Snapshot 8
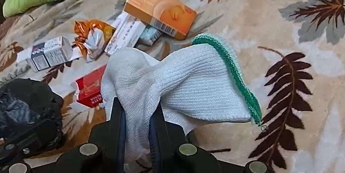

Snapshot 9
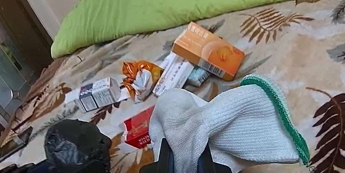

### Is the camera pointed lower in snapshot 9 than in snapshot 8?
no

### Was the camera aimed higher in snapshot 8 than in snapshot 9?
no

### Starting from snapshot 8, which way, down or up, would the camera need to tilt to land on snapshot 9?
up

